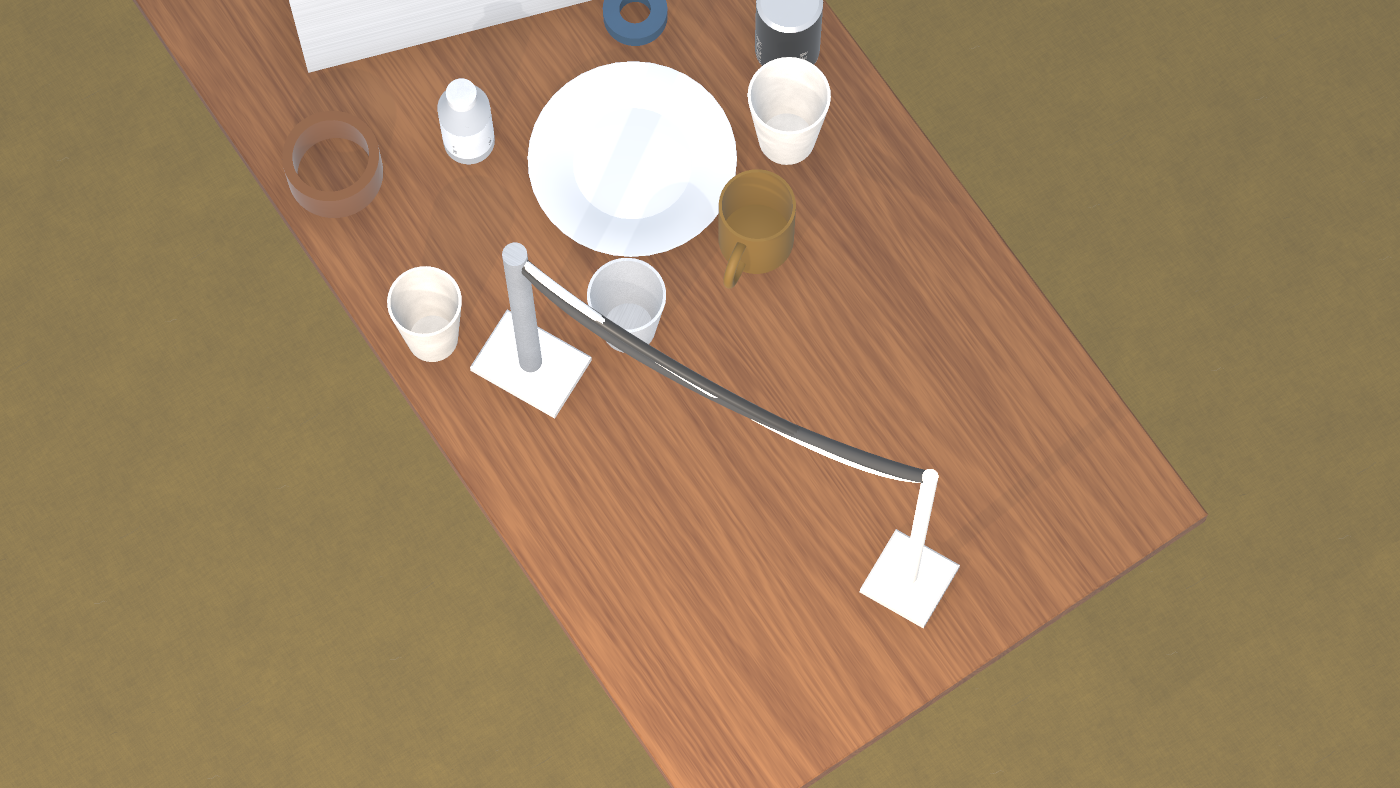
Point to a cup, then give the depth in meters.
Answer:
[426, 311], 3.651 meters

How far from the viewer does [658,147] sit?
3715mm

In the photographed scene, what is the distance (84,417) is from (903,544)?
4.520ft

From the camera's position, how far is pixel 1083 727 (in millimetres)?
4441

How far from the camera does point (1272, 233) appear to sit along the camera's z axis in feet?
15.195

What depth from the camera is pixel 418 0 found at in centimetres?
365.3

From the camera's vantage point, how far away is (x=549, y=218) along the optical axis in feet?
12.063

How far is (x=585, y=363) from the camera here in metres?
3.635

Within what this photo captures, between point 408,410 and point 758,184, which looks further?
point 408,410

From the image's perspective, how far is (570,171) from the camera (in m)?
3.706

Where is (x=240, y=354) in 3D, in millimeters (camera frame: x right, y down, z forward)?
(-570, -49, 4587)

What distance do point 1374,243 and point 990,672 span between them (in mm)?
739

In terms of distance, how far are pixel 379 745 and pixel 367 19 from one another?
1109 mm

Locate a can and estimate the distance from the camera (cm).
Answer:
[788, 29], 362.7 cm

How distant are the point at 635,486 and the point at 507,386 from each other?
0.160m

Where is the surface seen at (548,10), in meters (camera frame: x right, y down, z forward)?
(-0.154, -0.390, 3.762)

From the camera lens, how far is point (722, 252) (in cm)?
367.9

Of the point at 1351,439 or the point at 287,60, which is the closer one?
the point at 287,60

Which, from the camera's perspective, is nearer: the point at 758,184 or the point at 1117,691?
the point at 758,184
